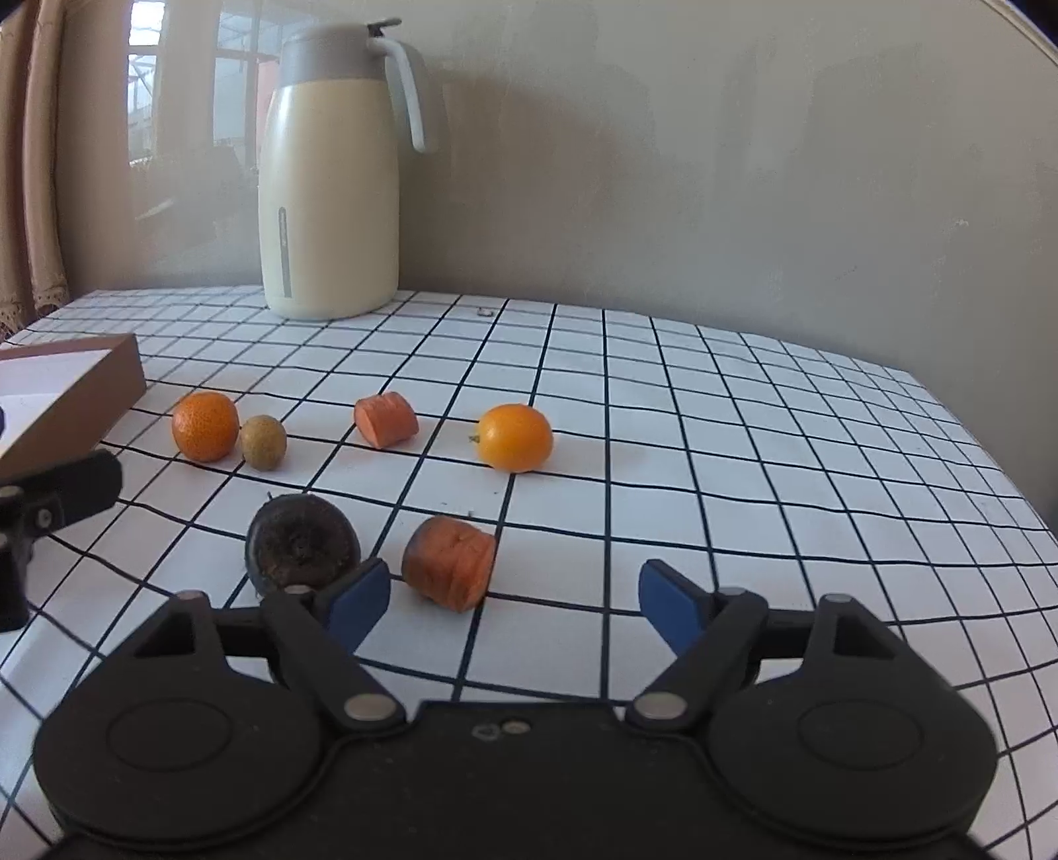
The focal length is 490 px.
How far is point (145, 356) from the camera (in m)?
0.34
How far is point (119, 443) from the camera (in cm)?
23.4
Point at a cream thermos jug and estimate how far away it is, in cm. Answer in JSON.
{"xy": [329, 179], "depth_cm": 33.5}
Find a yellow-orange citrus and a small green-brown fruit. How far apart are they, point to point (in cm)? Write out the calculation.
Yellow-orange citrus: at (514, 437), depth ≈ 22.6 cm
Small green-brown fruit: at (263, 442), depth ≈ 21.8 cm
Offset in the image plane ≈ 12.2 cm
Depth offset = 22.6 - 21.8 = 0.8 cm
Distance = sqrt(offset in the image plane^2 + depth offset^2) = sqrt(12.2^2 + 0.8^2) = 12.2 cm
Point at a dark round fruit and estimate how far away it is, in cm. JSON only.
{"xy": [303, 544], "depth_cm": 15.5}
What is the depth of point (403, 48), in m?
0.29
